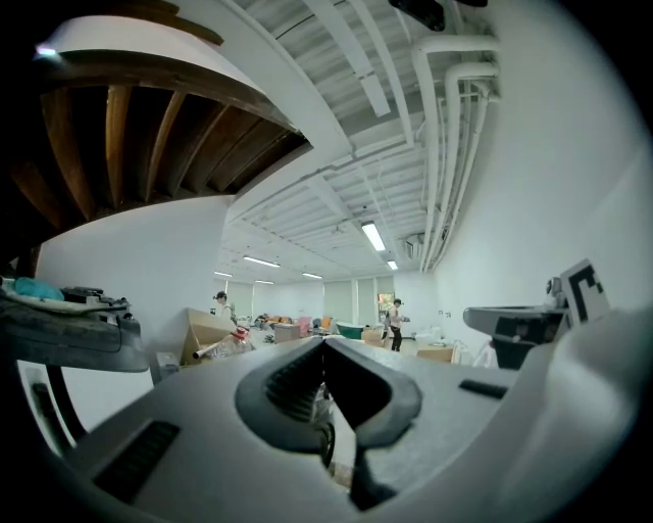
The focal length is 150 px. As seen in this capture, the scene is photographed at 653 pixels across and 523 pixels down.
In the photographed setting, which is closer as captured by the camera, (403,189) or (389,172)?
(389,172)

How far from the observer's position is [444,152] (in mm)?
891

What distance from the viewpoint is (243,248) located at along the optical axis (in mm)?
3825

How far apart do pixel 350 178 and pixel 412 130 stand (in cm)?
84.6

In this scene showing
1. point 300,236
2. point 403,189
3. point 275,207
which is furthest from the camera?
point 300,236

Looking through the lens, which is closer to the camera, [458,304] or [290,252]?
[458,304]

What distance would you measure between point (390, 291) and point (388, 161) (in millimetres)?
4797

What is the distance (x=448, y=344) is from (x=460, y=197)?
2353 mm

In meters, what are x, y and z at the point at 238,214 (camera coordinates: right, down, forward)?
(-1.189, -0.659, 1.906)

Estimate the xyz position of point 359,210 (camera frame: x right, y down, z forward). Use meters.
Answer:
(0.548, -0.804, 2.326)

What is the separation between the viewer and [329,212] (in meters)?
2.392

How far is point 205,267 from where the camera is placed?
1446 millimetres

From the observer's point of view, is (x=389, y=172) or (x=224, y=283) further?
(x=224, y=283)

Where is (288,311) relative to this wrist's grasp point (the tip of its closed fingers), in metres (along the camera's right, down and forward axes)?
(-1.476, 1.921, 5.821)

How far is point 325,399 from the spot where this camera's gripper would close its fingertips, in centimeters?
70.9

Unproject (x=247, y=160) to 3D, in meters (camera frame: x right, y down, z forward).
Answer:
(-0.684, -0.894, 1.135)

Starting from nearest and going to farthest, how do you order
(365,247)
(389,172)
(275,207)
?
(389,172)
(275,207)
(365,247)

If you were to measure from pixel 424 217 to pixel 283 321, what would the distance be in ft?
18.818

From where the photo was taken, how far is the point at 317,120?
82.7 centimetres

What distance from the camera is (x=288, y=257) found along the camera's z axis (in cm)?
445.0

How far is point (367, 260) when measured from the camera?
4.865 metres

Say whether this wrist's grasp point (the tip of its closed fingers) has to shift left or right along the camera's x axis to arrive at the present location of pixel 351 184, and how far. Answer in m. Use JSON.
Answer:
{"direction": "right", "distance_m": 0.321}

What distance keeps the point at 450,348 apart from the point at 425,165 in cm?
265.0

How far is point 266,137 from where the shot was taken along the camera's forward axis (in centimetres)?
94.6

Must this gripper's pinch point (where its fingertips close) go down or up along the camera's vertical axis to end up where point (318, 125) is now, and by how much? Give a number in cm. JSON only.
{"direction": "up", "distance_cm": 100.7}

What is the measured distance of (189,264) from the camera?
1.273 meters

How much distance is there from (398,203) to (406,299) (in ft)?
13.301
